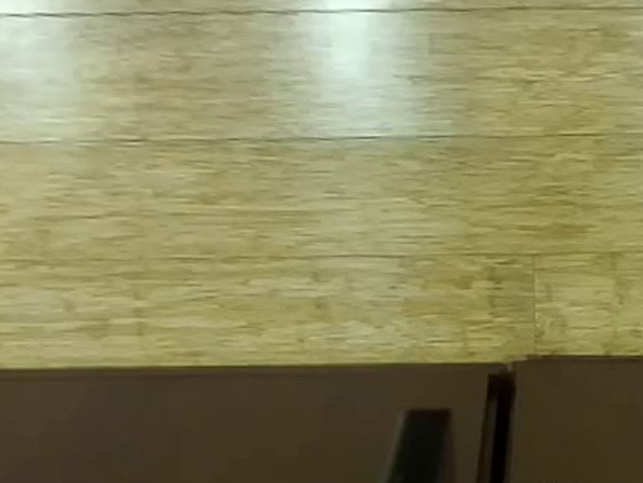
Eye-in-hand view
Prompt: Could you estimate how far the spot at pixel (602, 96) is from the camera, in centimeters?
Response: 119.7

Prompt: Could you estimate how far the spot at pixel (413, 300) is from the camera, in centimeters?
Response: 130.1

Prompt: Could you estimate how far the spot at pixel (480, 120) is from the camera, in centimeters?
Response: 123.1

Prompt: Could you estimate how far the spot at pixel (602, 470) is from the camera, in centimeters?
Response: 96.8

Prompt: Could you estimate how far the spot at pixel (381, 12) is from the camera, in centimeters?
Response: 122.1

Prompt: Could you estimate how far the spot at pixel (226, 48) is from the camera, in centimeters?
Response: 126.5

